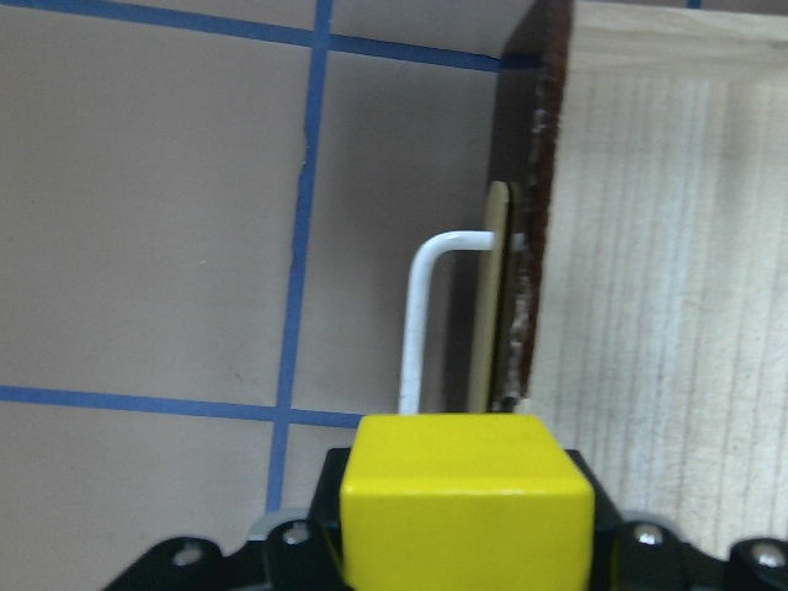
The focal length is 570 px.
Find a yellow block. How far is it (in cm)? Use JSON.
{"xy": [458, 501], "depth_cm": 12.1}
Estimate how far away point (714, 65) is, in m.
0.29
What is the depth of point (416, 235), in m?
0.38
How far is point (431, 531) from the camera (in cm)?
12.1
